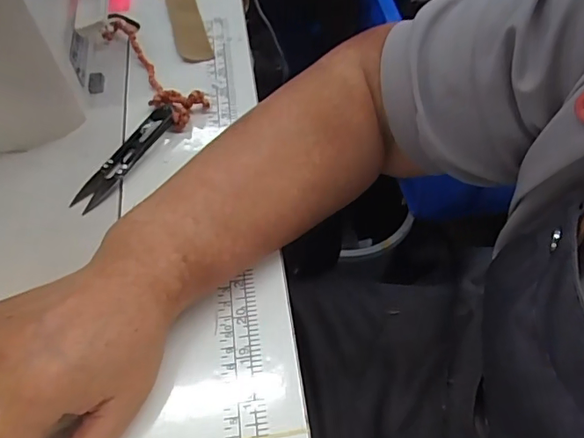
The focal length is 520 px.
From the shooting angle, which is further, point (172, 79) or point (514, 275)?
point (172, 79)

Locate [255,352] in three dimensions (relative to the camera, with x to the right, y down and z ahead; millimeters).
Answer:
(-21, 78, 302)

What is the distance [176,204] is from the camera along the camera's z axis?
303 mm

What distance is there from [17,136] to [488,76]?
33.1 cm

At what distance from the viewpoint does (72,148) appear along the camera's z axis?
0.40 m

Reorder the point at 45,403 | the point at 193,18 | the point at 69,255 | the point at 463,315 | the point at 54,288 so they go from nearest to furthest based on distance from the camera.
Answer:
the point at 45,403 < the point at 54,288 < the point at 69,255 < the point at 463,315 < the point at 193,18

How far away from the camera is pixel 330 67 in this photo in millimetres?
350

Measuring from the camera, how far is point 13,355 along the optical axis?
0.784 feet

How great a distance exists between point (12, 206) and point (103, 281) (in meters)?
0.14

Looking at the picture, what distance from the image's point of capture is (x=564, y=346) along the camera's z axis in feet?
0.75

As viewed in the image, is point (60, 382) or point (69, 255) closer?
point (60, 382)

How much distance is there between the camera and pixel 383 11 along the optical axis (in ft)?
2.37

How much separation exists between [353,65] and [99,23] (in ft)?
0.62

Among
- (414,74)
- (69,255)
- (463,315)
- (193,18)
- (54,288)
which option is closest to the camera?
(54,288)

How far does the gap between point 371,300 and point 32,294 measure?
0.33 m

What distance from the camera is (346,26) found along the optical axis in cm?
90.7

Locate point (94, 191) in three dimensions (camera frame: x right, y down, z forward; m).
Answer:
(-0.142, -0.020, 0.371)

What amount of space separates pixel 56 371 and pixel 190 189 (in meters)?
0.12

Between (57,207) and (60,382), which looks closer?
(60,382)

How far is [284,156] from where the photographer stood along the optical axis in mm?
323

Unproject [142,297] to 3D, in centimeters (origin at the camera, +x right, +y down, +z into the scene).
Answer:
(-7.8, 4.1, 27.1)

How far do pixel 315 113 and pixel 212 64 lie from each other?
0.517 feet

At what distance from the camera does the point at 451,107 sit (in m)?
0.30
